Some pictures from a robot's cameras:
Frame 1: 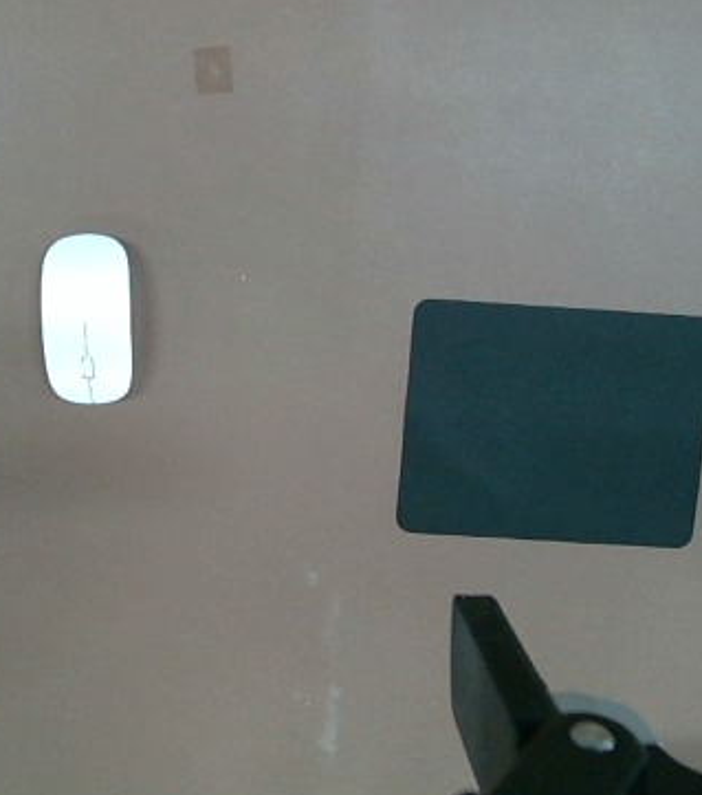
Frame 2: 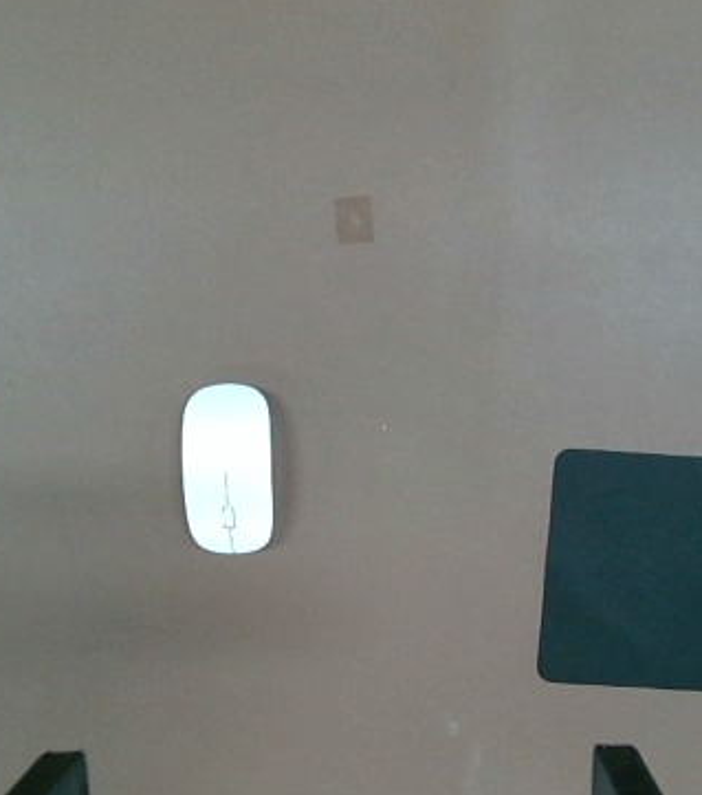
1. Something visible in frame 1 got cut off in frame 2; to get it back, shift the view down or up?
down
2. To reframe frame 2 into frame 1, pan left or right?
right
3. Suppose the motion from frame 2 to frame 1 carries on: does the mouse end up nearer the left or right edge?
left
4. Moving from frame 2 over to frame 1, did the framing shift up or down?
down
